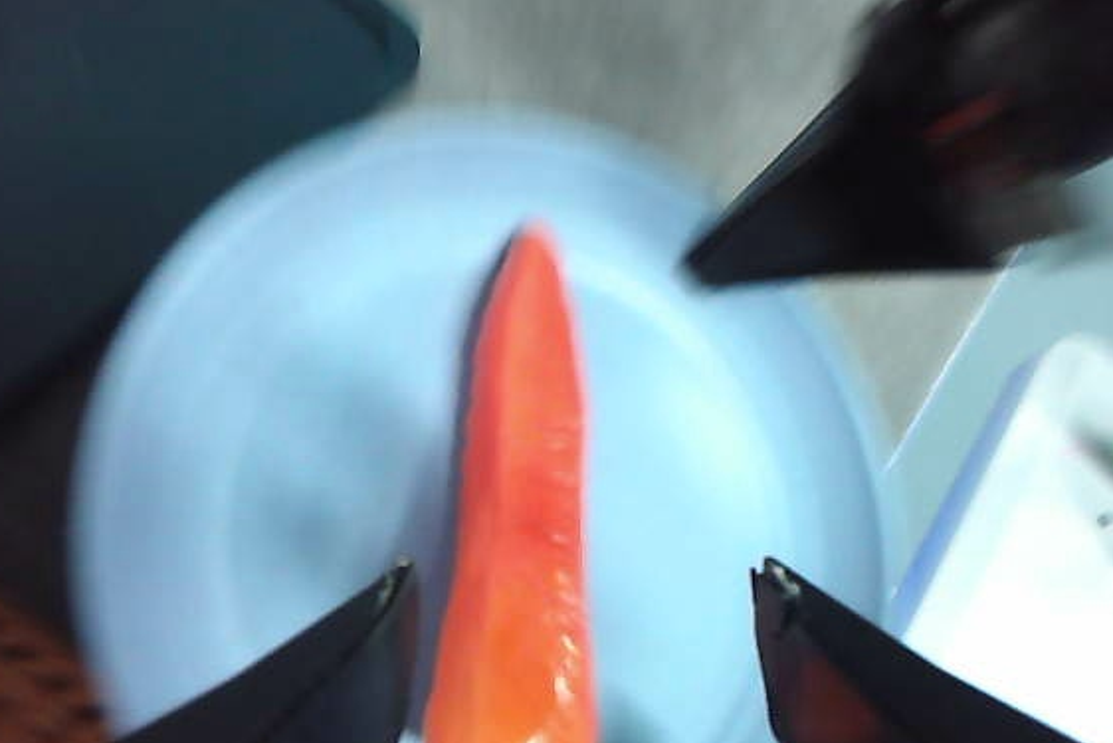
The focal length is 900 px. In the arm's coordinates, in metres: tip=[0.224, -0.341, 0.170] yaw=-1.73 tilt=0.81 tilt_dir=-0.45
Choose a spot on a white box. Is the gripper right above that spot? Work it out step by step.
White box: at (1052, 589)
Going straight down, the gripper lands at: (448, 696)
Error right in the image: about 0.236 m
Error up in the image: about 0.046 m
Image right, in the arm's axes = (cos(yaw), sin(yaw)) = (cos(-1.73), sin(-1.73)) = (-0.159, -0.987)
Image up, in the arm's axes = (-sin(yaw), cos(yaw)) = (0.987, -0.159)
Move = error right * image right + error up * image up = 0.236 * (-0.159, -0.987) + 0.046 * (0.987, -0.159) = (0.008, -0.240) m
Goal = tip + move = (0.224, -0.341) + (0.008, -0.240) = (0.232, -0.581) m
Length of the move = sqrt(0.008^2 + (-0.240)^2) = 0.240 m
Lined up (within 0.02 m)? 0.240 >= 0.02, so no
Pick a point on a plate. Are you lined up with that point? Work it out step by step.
Plate: at (280, 446)
Going straight down, the gripper lands at: (448, 696)
Error right in the image: about -0.053 m
Error up in the image: about 0.056 m
Image right, in the arm's axes = (cos(yaw), sin(yaw)) = (cos(-1.73), sin(-1.73)) = (-0.159, -0.987)
Image up, in the arm's axes = (-sin(yaw), cos(yaw)) = (0.987, -0.159)
Move = error right * image right + error up * image up = -0.053 * (-0.159, -0.987) + 0.056 * (0.987, -0.159) = (0.064, 0.043) m
Goal = tip + move = (0.224, -0.341) + (0.064, 0.043) = (0.288, -0.298) m
Length of the move = sqrt(0.064^2 + 0.043^2) = 0.077 m
Lined up (within 0.02 m)? 0.077 >= 0.02, so no
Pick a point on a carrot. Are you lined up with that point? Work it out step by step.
Carrot: at (515, 528)
Going straight down, the gripper lands at: (448, 696)
Error right in the image: about 0.005 m
Error up in the image: about 0.031 m
Image right, in the arm's axes = (cos(yaw), sin(yaw)) = (cos(-1.73), sin(-1.73)) = (-0.159, -0.987)
Image up, in the arm's axes = (-sin(yaw), cos(yaw)) = (0.987, -0.159)
Move = error right * image right + error up * image up = 0.005 * (-0.159, -0.987) + 0.031 * (0.987, -0.159) = (0.030, -0.010) m
Goal = tip + move = (0.224, -0.341) + (0.030, -0.010) = (0.254, -0.351) m
Length of the move = sqrt(0.030^2 + (-0.010)^2) = 0.032 m
Lined up (within 0.02 m)? 0.032 >= 0.02, so no
